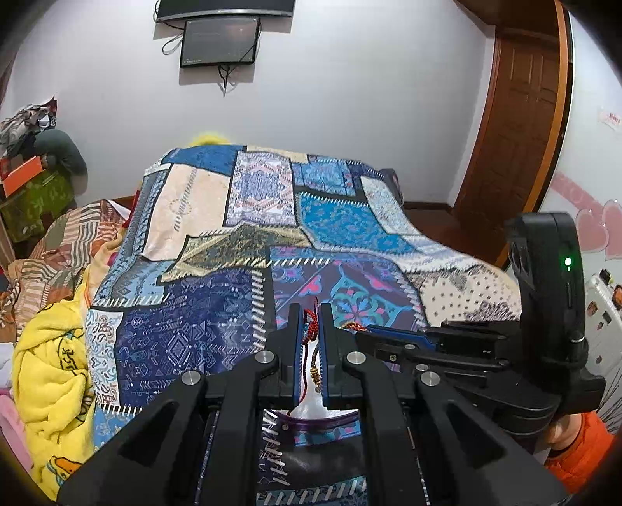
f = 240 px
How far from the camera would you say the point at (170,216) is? Around 17.2 in.
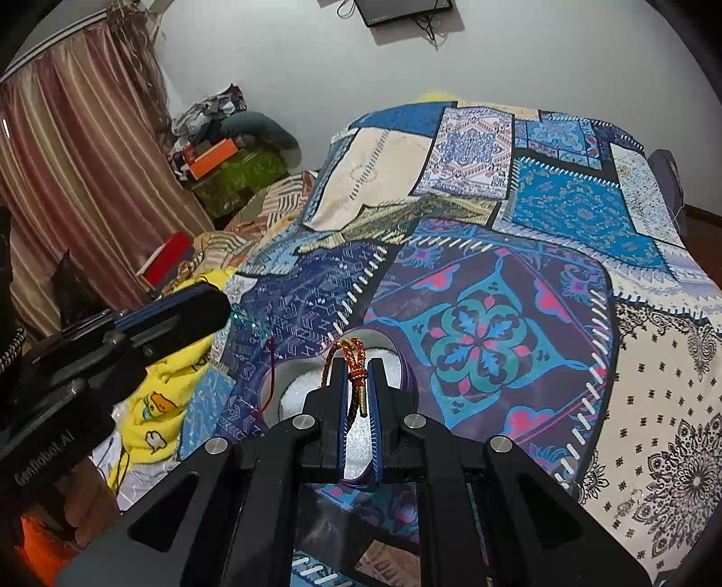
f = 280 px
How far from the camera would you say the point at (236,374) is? Around 10.7 in.
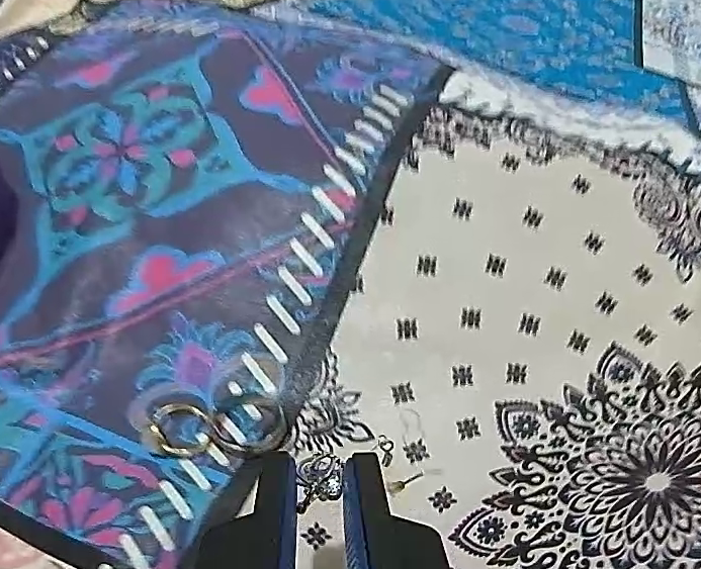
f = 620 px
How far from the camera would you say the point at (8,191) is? Around 8.8 in.
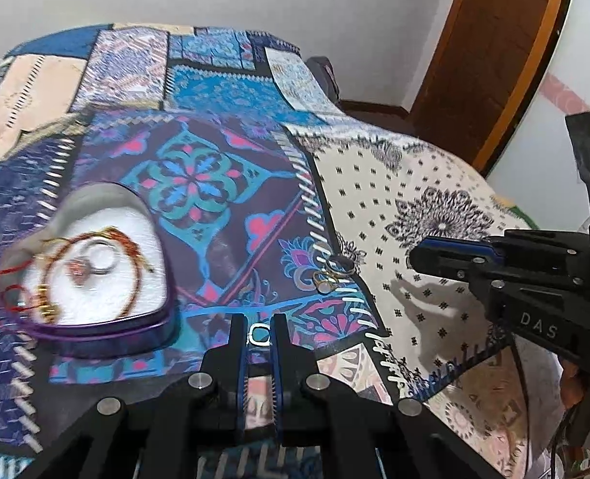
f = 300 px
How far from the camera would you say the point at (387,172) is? Around 11.8 in.
